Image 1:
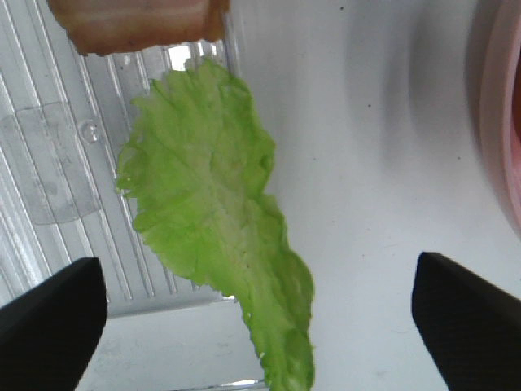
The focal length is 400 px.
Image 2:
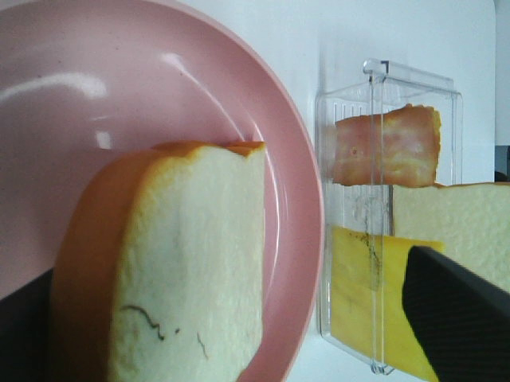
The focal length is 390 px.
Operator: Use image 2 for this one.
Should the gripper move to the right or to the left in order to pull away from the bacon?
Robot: left
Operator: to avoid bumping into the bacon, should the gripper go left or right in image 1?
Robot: right
